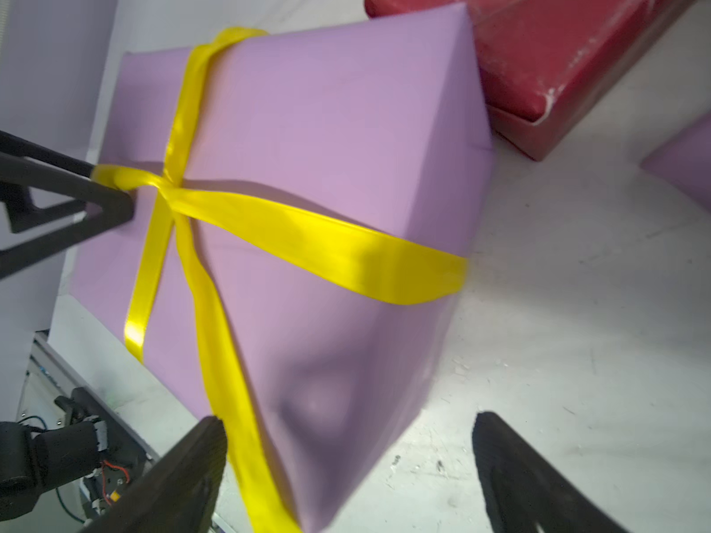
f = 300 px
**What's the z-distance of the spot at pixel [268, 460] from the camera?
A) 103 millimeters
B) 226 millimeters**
A) 103 millimeters

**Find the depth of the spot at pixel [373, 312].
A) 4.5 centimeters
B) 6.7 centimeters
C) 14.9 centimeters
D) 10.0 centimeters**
D) 10.0 centimeters

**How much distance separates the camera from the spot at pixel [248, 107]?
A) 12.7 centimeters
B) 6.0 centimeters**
A) 12.7 centimeters

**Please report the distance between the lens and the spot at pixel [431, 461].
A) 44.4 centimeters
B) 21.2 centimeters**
B) 21.2 centimeters

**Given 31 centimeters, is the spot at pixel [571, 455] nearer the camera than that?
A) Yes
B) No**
A) Yes

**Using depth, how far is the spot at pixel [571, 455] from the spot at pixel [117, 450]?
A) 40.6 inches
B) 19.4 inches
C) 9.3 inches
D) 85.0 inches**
B) 19.4 inches

